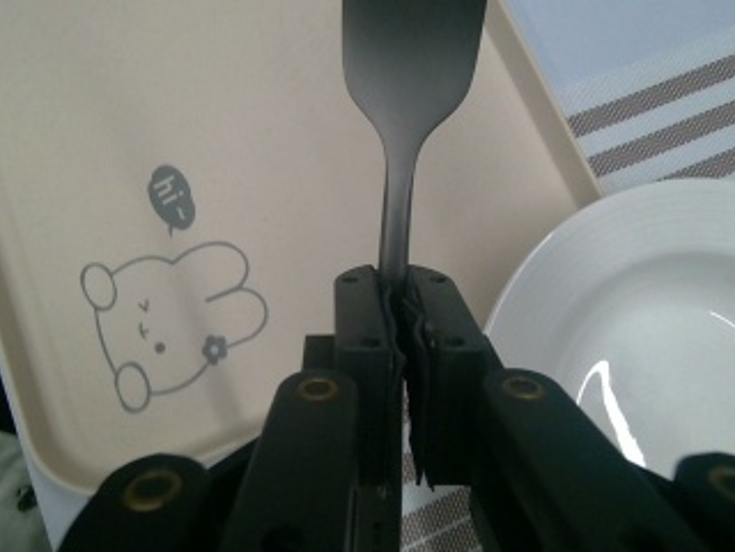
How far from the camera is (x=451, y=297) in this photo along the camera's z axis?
0.093m

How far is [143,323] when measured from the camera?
0.701ft

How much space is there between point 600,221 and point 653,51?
0.125 meters

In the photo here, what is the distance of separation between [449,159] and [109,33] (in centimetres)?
17.7

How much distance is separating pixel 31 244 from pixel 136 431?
0.096 metres

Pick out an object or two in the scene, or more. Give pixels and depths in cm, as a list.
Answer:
- fork (407, 104): 9.4 cm
- white plate (690, 334): 22.9 cm

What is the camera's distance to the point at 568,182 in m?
0.241

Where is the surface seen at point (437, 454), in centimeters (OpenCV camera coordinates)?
(1.1, 2.8, 7.9)

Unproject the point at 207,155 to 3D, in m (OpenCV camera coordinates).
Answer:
(-0.075, -0.057, 0.231)

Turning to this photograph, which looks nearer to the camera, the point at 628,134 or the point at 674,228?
the point at 674,228

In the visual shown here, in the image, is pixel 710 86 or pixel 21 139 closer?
pixel 21 139

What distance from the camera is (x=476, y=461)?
0.253 ft

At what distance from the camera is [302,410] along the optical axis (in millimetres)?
65

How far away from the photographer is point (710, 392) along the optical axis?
8.88 inches

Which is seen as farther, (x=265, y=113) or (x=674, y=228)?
(x=265, y=113)

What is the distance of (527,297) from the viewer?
0.200m

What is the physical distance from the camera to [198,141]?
9.14 inches

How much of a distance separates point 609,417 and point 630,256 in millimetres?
70
